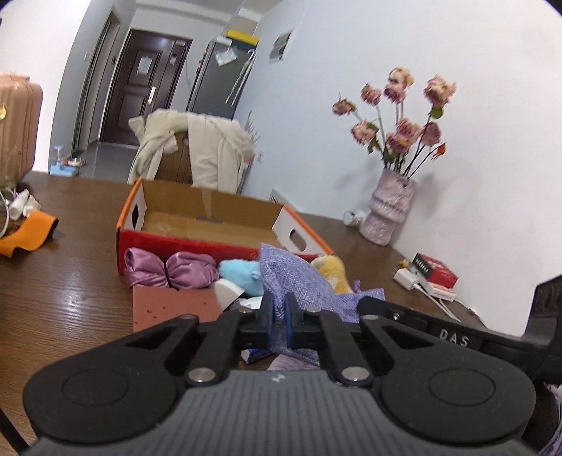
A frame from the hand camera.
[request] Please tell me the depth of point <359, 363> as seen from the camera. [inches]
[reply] about 2.5 inches
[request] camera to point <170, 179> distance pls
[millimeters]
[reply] about 1083 millimeters
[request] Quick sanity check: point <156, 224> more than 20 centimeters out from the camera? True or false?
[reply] true
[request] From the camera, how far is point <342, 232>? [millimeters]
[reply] about 803 millimeters
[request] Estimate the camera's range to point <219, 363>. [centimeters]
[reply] about 6.4 centimeters
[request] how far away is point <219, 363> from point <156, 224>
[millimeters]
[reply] about 456 millimeters
